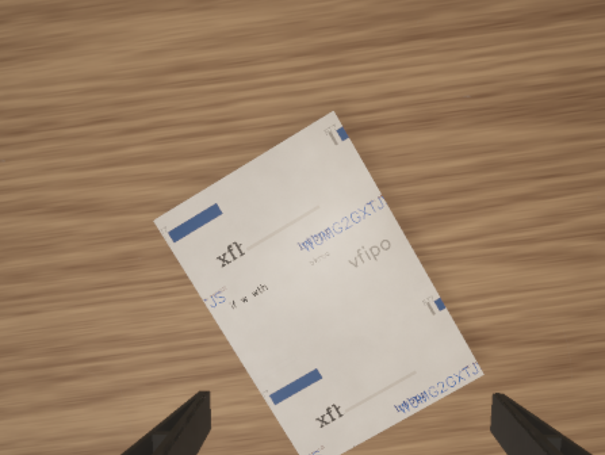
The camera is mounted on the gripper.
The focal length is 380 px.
(1) Has the spot at 62,130 got more than 100 millimetres of space between it and the camera?
Solution: yes
(2) depth of the book at 320,293
A rough figure will do. Use a full sentence.
Solution: The book at 320,293 has a depth from the camera of 245 millimetres.
(3) From this vantage point, how far off is the spot at 98,52? A rough figure will do. Use a full sentence.
Solution: In this image, the depth of the spot at 98,52 is roughly 267 millimetres.
(4) Depth to the spot at 62,183, please. A rough figure will do. Use a full sentence.
Solution: The camera sees the spot at 62,183 at a depth of 269 millimetres.
(5) Kindly provide the distance between the spot at 62,130 and the book at 320,293. A rough figure will do. Use a full sentence.
Solution: The straight-line distance between the spot at 62,130 and the book at 320,293 is 198 millimetres.
